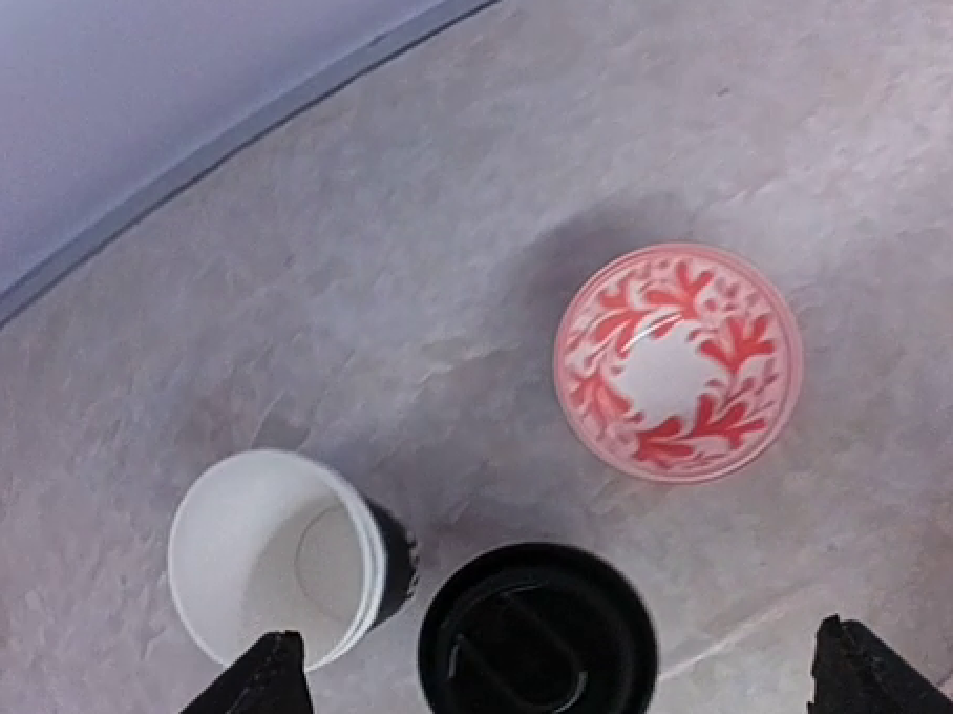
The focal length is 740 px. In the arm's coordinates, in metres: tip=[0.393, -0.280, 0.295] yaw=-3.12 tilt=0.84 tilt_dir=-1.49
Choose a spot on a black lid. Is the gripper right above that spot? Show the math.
Black lid: pixel (538, 643)
Where the gripper would land: (591, 620)
Error right in the picture ≈ -0.018 m
Error up in the picture ≈ -0.009 m
Picture right, in the arm's axes = (cos(yaw), sin(yaw)) = (cos(-3.12), sin(-3.12)) = (-1.000, -0.022)
Picture up, in the arm's axes = (-sin(yaw), cos(yaw)) = (0.022, -1.000)
Move = error right × picture right + error up × picture up = -0.018 × (-1.000, -0.022) + (-0.009) × (0.022, -1.000) = (0.018, 0.009) m
Target = tip + move = (0.393, -0.280) + (0.018, 0.009) = (0.411, -0.271) m
Length of the move = √(0.018² + 0.009²) = 0.02012 m
Lined up (within 0.02 m)? 0.02012 ≥ 0.02, so no
